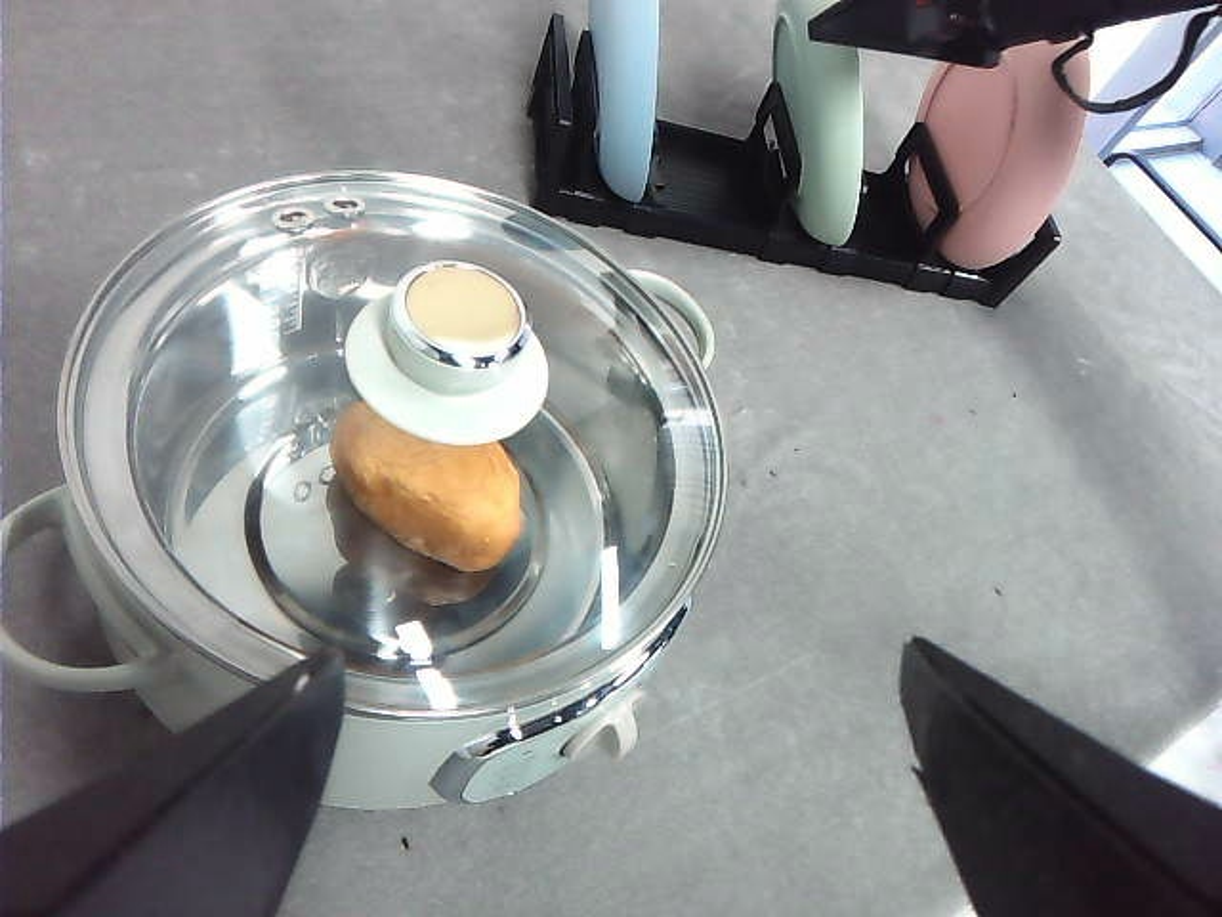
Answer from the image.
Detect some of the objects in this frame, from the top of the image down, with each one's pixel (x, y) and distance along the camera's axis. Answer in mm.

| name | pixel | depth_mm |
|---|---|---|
| black dish rack | [707, 188] | 694 |
| glass lid | [205, 384] | 361 |
| orange-brown bread roll | [455, 507] | 361 |

